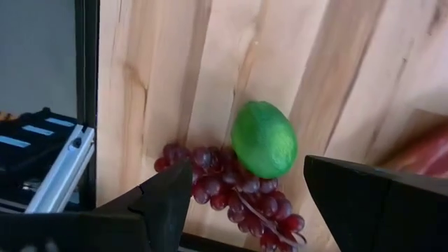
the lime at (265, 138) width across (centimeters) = 5.7
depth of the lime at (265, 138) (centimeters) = 16.7
